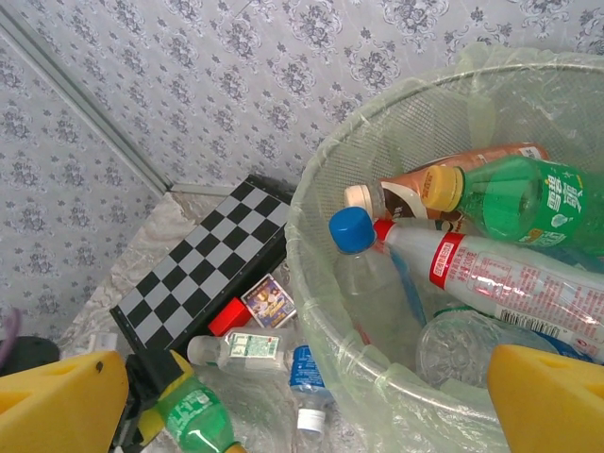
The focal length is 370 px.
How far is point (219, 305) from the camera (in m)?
0.564
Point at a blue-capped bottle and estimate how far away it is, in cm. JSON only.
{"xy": [380, 309], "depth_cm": 27.4}
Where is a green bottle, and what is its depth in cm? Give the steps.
Location: (523, 200)
Endpoints: (509, 240), (523, 156)
Apparent size = √((523 - 509)² + (240 - 156)²) = 85 px
Actual size ≈ 5.7 cm
Distance from the camera = focal length × actual size / apparent size = 370 × 5.7 / 85 = 24.8 cm
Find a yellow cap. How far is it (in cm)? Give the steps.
Location: (444, 181)
Endpoints: (438, 209), (446, 167)
Apparent size = √((446 - 438)² + (209 - 167)²) = 43 px
Actual size ≈ 2.9 cm
Distance from the camera = focal length × actual size / apparent size = 370 × 2.9 / 43 = 25.0 cm
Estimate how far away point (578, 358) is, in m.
0.228
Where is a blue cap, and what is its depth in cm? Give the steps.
Location: (351, 226)
Endpoints: (345, 209), (359, 251)
Apparent size = √((359 - 345)² + (251 - 209)²) = 44 px
Actual size ≈ 3.2 cm
Distance from the camera = focal length × actual size / apparent size = 370 × 3.2 / 44 = 26.9 cm
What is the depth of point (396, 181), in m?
0.303
